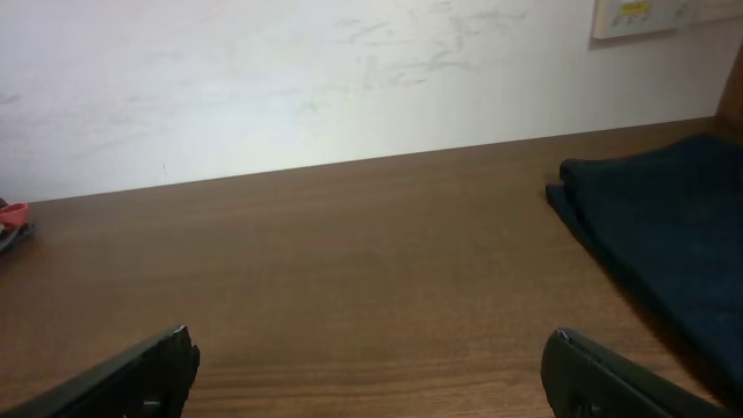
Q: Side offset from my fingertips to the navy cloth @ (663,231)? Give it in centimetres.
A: 28 cm right
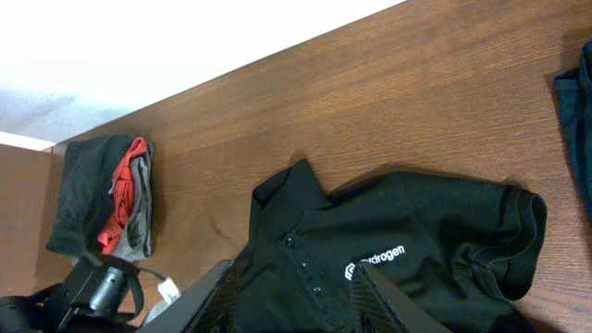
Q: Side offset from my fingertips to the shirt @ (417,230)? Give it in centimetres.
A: 15 cm right
